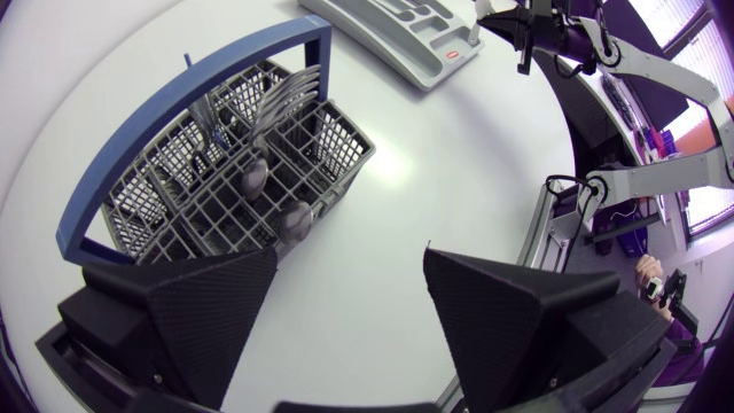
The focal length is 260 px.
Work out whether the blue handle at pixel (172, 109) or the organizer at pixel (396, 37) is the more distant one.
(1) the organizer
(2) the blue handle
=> 1
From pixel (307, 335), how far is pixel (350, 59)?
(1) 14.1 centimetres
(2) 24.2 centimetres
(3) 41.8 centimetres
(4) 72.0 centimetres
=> 3
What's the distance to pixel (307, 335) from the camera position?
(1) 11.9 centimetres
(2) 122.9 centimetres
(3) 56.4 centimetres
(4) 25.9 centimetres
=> 4
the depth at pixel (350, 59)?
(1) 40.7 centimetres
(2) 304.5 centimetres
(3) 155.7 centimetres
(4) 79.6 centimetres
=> 1
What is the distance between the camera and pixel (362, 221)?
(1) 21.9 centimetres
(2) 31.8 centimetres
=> 2
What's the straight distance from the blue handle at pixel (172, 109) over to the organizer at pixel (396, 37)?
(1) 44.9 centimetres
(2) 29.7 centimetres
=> 1
